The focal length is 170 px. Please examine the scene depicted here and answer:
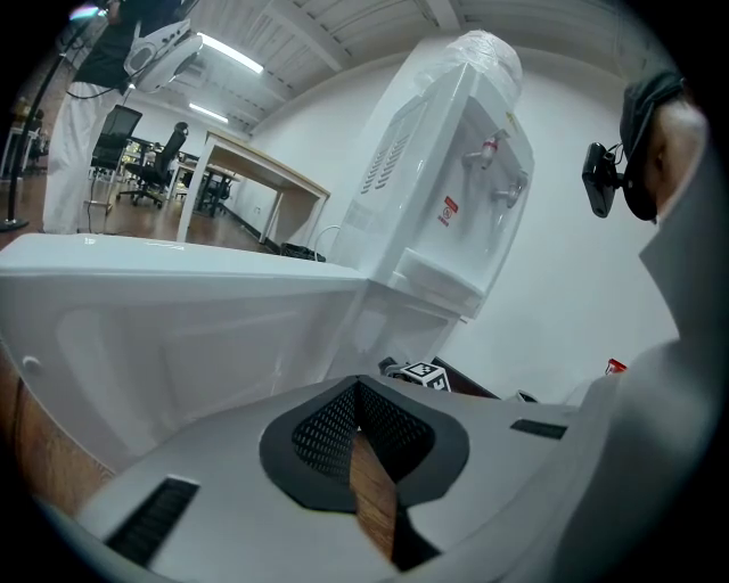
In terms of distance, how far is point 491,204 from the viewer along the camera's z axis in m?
0.277

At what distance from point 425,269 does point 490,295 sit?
748 mm

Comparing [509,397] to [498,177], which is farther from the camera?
[509,397]

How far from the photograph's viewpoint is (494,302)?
0.722 metres

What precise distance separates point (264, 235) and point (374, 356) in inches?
74.14

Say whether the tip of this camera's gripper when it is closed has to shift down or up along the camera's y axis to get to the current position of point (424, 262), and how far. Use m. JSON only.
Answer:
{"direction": "up", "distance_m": 0.088}

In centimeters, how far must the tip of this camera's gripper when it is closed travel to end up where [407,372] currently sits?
23.6

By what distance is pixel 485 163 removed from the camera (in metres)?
0.220

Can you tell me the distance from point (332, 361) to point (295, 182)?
1.140 metres

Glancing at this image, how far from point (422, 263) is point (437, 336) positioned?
0.881ft

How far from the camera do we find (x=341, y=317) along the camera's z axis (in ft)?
0.723

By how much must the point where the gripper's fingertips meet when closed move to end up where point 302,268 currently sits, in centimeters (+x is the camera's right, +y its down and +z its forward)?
(-5.6, -7.0, 2.3)

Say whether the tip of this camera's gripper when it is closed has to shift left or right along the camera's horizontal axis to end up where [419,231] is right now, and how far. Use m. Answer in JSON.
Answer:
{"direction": "right", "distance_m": 0.076}

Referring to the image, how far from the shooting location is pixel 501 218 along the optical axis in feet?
0.979

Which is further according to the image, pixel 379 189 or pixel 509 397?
pixel 509 397

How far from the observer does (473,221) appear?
280 millimetres

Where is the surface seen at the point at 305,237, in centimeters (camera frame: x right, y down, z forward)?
(-44.1, -39.6, 127.3)

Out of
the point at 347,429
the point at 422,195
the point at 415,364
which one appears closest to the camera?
the point at 347,429

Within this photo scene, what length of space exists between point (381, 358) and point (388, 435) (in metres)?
0.272

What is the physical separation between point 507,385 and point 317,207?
5.279 ft

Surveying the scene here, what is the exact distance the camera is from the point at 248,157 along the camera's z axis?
0.729 m

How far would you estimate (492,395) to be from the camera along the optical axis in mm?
669

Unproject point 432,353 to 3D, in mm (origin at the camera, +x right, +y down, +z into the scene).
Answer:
(191, 179, 437)

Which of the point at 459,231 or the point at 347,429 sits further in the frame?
the point at 459,231

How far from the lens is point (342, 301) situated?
0.204 meters

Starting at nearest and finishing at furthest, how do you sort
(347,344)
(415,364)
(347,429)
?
(347,429) → (347,344) → (415,364)

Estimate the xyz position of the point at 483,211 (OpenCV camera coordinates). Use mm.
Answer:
(234, -150, 278)
